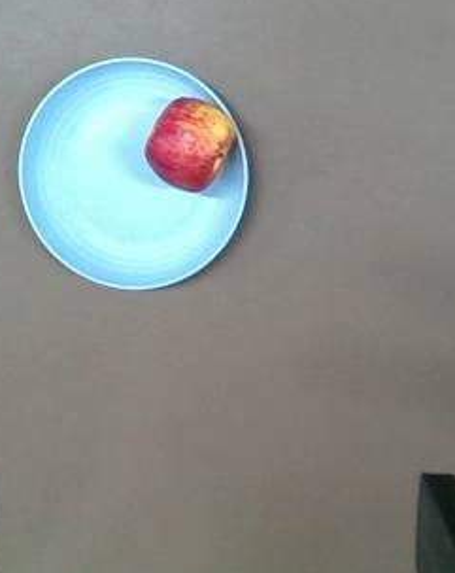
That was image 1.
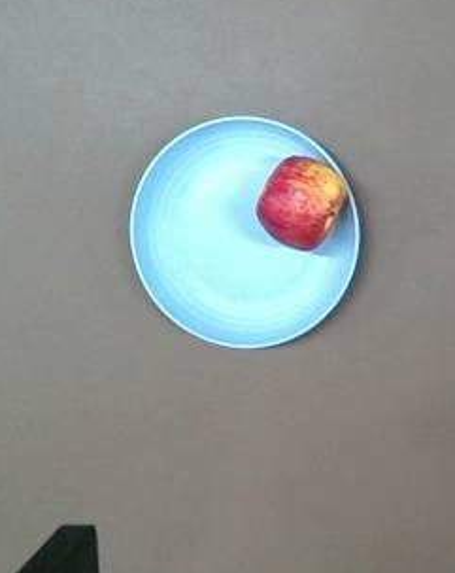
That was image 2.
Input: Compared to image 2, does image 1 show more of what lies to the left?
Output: no
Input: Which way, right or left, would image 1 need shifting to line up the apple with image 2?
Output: right
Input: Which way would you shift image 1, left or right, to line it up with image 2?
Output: right
